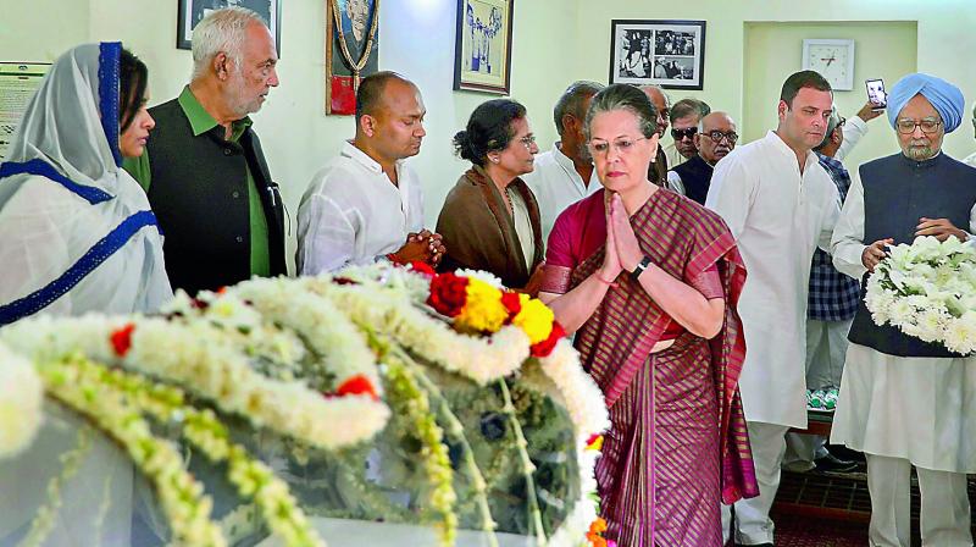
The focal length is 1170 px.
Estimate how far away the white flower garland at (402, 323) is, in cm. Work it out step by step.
Edges: (307, 285), (529, 352)
True span ≈ 40.6 cm
Apparent span = √((529 − 307)² + (352 − 285)²) = 232 px
Depth = focal length × true span / apparent span = 1170 × 40.6 / 232 = 204.8 cm
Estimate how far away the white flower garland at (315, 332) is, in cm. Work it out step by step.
Edges: (254, 279), (380, 395)
True span ≈ 26.9 cm
Apparent span = √((380 − 254)² + (395 − 279)²) = 171 px
Depth = focal length × true span / apparent span = 1170 × 26.9 / 171 = 184.1 cm
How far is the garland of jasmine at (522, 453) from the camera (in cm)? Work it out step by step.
Edges: (504, 379), (543, 546)
True span ≈ 32.3 cm
Apparent span = √((543 − 504)² + (546 − 379)²) = 171 px
Depth = focal length × true span / apparent span = 1170 × 32.3 / 171 = 221.0 cm
